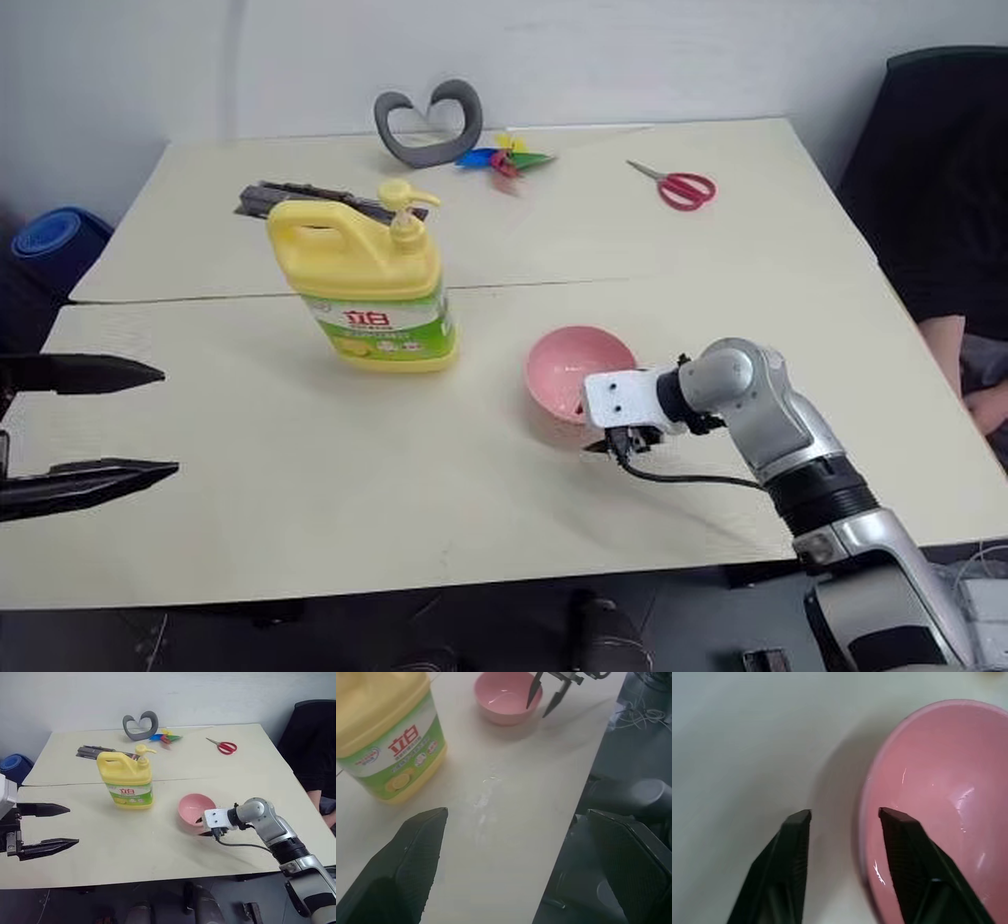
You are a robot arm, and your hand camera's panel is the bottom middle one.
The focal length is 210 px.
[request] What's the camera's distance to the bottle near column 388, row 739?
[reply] The range from the camera to the bottle near column 388, row 739 is 244 mm.
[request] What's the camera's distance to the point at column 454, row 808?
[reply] The range from the camera to the point at column 454, row 808 is 356 mm.
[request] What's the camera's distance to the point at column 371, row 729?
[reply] The range from the camera to the point at column 371, row 729 is 217 mm.
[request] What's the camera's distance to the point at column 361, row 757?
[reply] The range from the camera to the point at column 361, row 757 is 235 mm.
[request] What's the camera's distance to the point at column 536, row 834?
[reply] The range from the camera to the point at column 536, row 834 is 345 mm.
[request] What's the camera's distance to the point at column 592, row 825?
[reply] The range from the camera to the point at column 592, row 825 is 93 mm.
